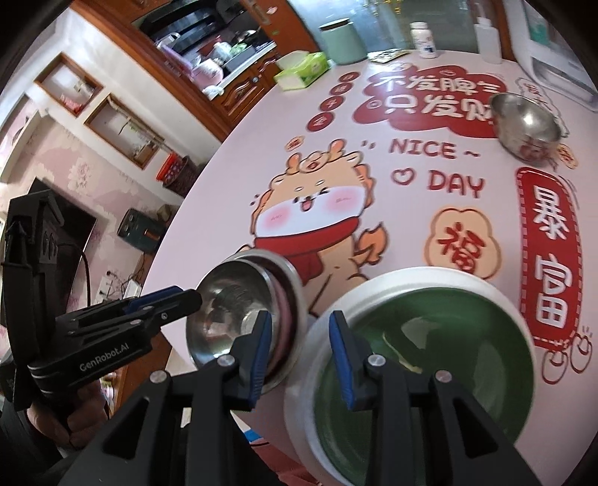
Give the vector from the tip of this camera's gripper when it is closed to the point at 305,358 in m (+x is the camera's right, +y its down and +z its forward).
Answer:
(0.003, 0.056, 0.065)

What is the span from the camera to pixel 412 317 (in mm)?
157

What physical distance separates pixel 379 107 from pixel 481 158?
20.3 centimetres

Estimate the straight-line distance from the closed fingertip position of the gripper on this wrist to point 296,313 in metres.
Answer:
0.054

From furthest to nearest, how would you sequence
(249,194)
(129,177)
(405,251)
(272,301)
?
(129,177) > (249,194) > (405,251) > (272,301)

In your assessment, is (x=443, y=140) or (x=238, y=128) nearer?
(x=443, y=140)

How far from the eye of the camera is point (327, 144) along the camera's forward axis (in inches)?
13.06

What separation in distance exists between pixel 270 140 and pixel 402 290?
0.394 meters

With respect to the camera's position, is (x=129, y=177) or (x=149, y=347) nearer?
(x=149, y=347)

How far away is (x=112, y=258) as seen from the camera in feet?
4.064

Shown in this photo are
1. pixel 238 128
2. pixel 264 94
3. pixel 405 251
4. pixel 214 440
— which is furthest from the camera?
pixel 264 94

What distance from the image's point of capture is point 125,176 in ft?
3.898

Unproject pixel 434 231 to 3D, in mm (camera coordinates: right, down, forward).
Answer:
(136, -26, 202)

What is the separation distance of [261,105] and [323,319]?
0.625 m

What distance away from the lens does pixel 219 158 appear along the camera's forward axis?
0.510 m

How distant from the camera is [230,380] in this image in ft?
0.229

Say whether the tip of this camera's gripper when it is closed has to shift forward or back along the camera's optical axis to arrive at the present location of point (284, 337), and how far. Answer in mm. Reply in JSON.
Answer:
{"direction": "forward", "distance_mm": 45}

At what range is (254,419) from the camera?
8.26 inches

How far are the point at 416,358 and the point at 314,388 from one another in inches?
3.54

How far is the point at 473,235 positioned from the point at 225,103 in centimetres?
153.5

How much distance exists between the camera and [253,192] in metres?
0.367

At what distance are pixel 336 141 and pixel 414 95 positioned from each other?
0.183 meters

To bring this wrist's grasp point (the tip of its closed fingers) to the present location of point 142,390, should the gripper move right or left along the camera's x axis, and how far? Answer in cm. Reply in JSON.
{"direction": "left", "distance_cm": 5.4}

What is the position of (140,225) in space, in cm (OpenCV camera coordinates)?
(-101.6, -20.3, 118.8)

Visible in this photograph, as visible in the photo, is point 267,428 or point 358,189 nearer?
point 267,428

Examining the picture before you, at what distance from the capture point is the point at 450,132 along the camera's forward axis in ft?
0.763

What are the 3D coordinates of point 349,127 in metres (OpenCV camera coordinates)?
(0.081, -0.214, 0.327)
